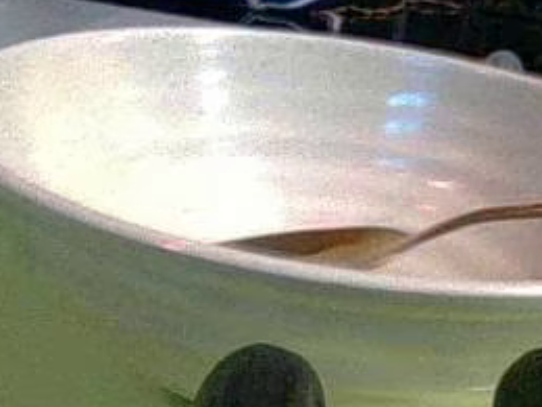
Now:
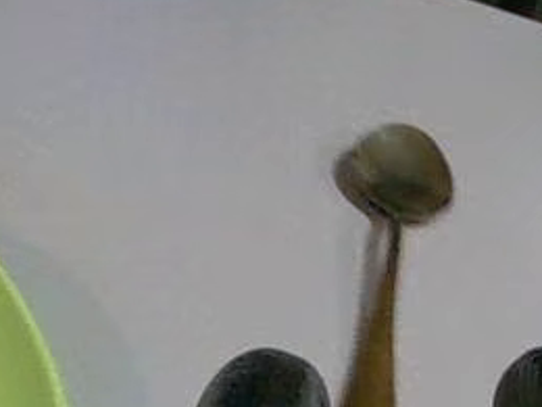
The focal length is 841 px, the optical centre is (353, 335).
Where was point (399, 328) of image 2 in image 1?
out of view
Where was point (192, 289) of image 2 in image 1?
out of view
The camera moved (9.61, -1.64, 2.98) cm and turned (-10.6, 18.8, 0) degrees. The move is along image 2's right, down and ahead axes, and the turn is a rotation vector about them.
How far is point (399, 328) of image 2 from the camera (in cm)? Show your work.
Same point in image 1: out of view, so can't triangulate
Depth ~ 23.8 cm
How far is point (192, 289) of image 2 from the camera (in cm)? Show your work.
Same point in image 1: out of view, so can't triangulate
Depth ~ 22.1 cm
